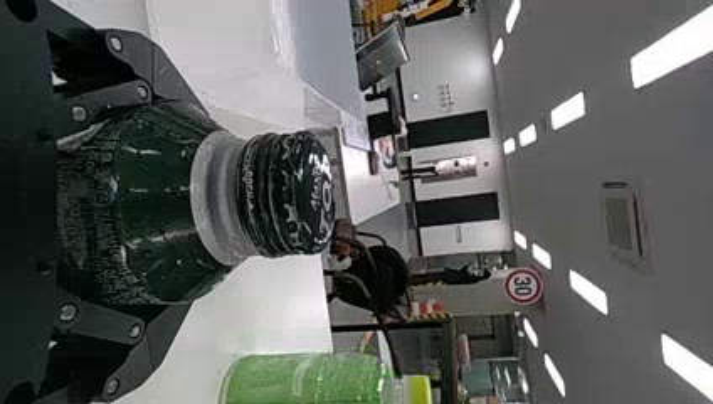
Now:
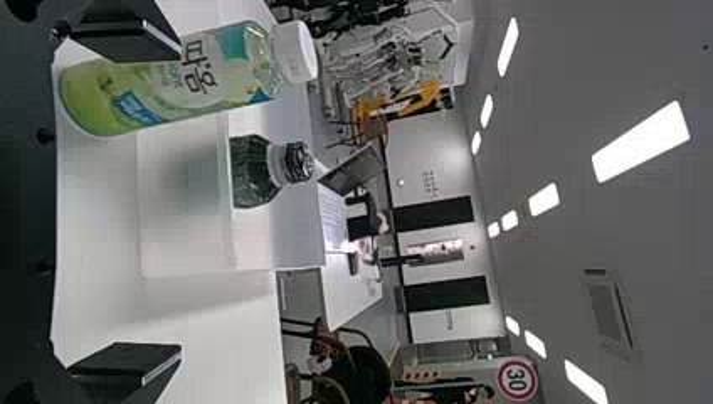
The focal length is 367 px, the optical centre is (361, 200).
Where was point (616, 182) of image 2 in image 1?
[655, 86]
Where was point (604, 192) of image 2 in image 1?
[639, 99]
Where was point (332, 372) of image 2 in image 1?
[352, 270]
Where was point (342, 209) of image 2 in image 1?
[362, 105]
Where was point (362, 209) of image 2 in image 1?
[383, 105]
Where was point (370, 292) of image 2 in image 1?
[389, 194]
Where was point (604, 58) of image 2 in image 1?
out of view
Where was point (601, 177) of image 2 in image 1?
[638, 82]
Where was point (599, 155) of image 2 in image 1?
[639, 57]
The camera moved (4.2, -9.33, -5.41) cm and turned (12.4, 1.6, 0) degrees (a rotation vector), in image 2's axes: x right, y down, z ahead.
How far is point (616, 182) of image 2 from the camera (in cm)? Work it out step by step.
Same point in image 1: (655, 86)
Lens distortion: small
With the camera's turn undone = (655, 86) rotated by (-12.4, -1.6, 0) degrees = (627, 170)
Disparity in y = 170 - 182 = -12 px
Pixels from centre = 170 - 200 = -30 px
Depth = (focal length * move down - pixels from centre * move ahead) / disparity = (367 * (-9.33) - (-30) * (-5.41)) / (-12) = (-3424.11 - 162.3) / (-12) = -3586.41 / (-12) = 298.9 cm
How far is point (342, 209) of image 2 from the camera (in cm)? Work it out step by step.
Same point in image 1: (362, 105)
Lens distortion: small
With the camera's turn undone = (362, 105) rotated by (-12.4, -1.6, 0) degrees = (352, 186)
Disparity in y = 186 - 209 = -23 px
Pixels from centre = 186 - 200 = -14 px
Depth = (focal length * move down - pixels from centre * move ahead) / disparity = (367 * (-9.33) - (-14) * (-5.41)) / (-23) = (-3424.11 - 75.74) / (-23) = -3499.85 / (-23) = 152.2 cm
